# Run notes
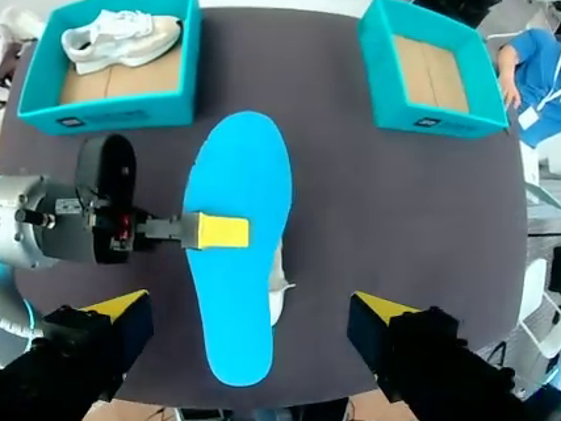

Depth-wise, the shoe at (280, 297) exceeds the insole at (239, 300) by 27.9 cm.
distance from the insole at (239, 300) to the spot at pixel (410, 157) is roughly 56.1 cm
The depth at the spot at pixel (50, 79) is 41.9 cm.
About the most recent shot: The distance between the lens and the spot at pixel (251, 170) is 22.8 cm.
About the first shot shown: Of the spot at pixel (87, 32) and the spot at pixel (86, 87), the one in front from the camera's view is the spot at pixel (87, 32).
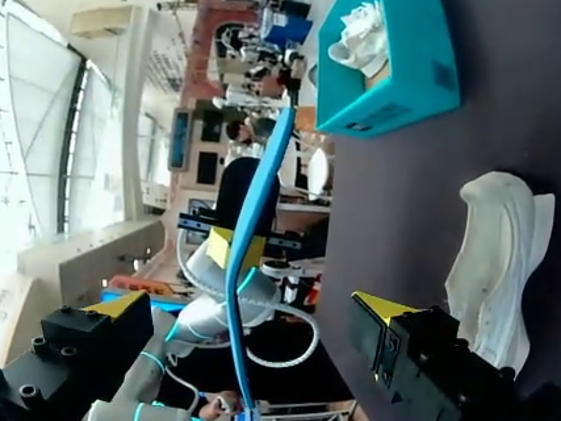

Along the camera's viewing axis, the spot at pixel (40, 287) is 378.1 cm out.
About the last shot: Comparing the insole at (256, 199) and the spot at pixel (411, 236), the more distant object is the spot at pixel (411, 236).
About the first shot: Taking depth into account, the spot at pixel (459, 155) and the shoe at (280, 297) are 59.6 cm apart.
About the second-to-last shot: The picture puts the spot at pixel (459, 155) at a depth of 63.6 cm.
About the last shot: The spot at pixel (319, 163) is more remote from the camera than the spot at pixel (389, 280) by 169.4 cm.
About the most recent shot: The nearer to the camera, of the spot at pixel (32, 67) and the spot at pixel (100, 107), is the spot at pixel (32, 67).
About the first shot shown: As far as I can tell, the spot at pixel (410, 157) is 60.8 cm from the camera.
